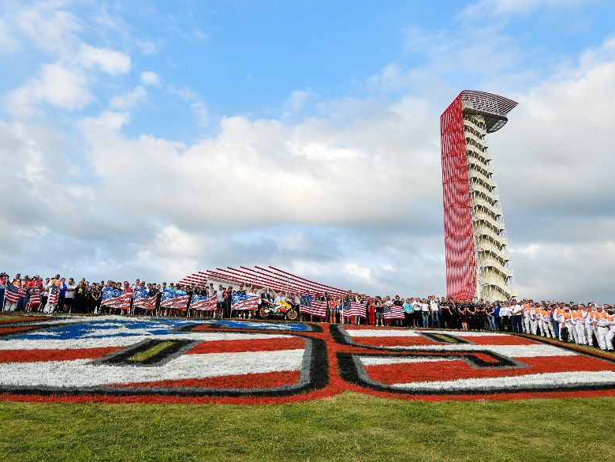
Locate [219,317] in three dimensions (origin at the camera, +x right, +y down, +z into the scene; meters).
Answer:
(-6.61, 6.36, 35.34)

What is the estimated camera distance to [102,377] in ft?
42.3

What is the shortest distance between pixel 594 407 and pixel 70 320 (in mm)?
24416

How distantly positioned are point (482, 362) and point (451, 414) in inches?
322

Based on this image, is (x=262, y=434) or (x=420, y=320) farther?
(x=420, y=320)

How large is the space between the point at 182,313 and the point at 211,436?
28.1 m

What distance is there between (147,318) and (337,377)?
1860cm

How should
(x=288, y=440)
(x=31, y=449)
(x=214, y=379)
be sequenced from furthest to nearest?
1. (x=214, y=379)
2. (x=288, y=440)
3. (x=31, y=449)

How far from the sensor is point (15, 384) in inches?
452

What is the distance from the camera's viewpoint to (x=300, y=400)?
1193 cm

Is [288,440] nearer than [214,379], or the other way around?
[288,440]

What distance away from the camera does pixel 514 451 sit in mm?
9568

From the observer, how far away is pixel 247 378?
13.8m

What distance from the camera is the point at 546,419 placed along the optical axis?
1196 cm

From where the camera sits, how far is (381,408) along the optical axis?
11787 millimetres

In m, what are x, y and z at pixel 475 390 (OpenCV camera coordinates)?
(4.61, 4.46, 14.41)

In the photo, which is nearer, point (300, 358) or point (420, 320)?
point (300, 358)

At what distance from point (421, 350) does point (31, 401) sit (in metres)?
15.7

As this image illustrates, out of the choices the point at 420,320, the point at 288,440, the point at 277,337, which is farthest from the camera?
the point at 420,320

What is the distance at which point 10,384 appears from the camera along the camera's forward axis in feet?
37.6

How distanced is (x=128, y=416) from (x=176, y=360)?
662 cm

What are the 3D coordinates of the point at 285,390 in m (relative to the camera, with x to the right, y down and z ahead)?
(-0.62, 4.12, 12.71)

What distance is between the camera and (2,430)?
8.34m
